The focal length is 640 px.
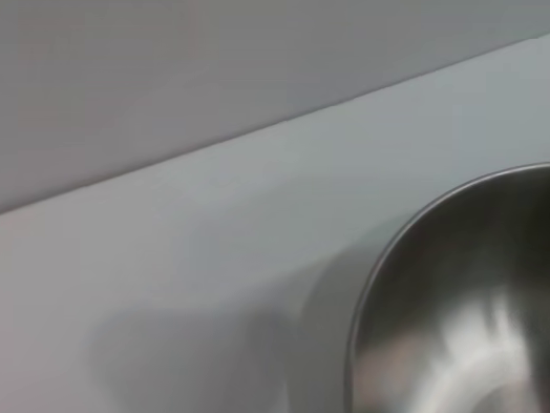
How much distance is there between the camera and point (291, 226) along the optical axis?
403 millimetres

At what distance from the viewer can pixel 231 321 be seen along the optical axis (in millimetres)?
359

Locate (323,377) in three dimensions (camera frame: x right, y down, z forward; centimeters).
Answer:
(2.6, 9.2, 34.0)

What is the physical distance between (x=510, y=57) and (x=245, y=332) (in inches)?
11.78

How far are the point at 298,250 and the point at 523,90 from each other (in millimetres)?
215

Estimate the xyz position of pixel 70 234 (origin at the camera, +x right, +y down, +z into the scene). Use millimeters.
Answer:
(-123, 17, 389)

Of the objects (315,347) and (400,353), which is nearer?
(400,353)

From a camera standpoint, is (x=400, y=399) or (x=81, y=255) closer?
(x=400, y=399)

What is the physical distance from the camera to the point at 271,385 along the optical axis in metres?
0.337

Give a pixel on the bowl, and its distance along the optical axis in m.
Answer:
(498, 329), 0.317 m

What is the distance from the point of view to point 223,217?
0.403m

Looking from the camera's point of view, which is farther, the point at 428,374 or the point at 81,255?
the point at 81,255

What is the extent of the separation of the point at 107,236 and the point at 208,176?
7.6cm

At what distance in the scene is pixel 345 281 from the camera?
0.380m

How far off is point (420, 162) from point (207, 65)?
160mm

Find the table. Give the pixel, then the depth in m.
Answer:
(161,288), 0.370 m

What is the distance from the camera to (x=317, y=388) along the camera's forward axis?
33.7cm

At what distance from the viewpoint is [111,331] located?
0.353 meters

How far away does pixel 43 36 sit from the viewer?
310 mm
